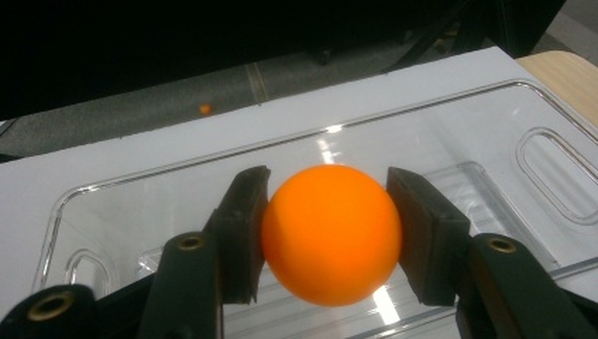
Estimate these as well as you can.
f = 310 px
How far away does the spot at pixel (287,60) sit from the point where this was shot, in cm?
138.7 centimetres
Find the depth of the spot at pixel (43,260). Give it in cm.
12.6 centimetres
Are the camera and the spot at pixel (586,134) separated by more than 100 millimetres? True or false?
True
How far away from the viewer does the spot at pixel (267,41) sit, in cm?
111.6 centimetres
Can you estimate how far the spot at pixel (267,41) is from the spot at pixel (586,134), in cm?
109.5 centimetres
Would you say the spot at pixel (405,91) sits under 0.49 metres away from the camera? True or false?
True
